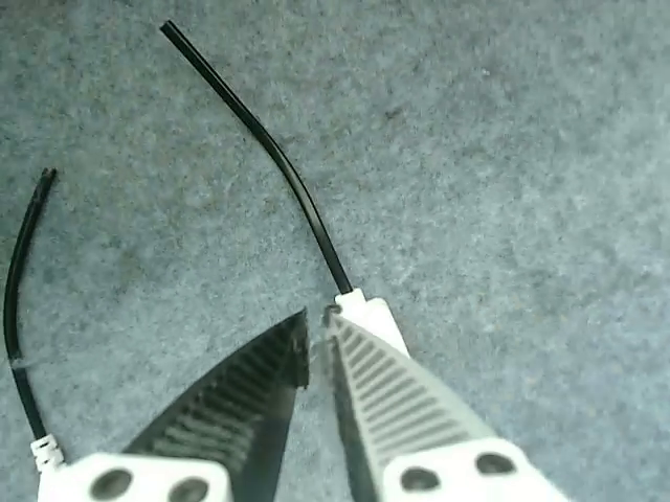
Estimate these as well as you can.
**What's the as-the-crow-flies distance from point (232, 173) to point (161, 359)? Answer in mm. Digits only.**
90

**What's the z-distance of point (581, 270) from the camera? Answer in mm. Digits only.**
198

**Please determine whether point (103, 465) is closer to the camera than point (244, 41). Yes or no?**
Yes.

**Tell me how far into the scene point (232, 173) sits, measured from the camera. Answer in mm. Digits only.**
205

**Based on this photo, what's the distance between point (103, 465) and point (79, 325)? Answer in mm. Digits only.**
164

